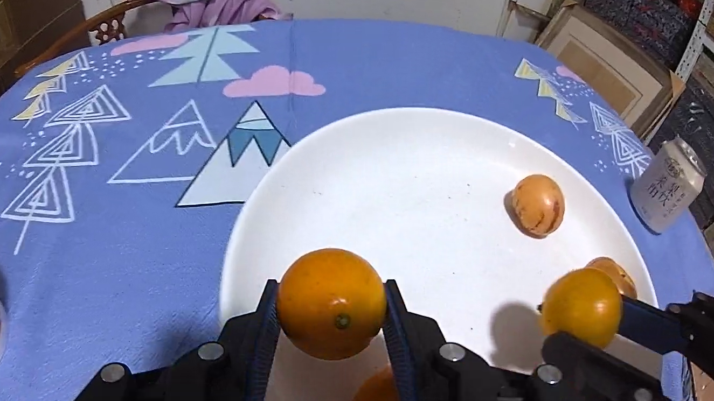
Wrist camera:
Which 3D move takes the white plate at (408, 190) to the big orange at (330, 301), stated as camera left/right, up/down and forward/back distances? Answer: 4.8 cm to the left / 3.9 cm down / 10.6 cm back
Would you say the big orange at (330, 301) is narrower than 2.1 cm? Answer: no
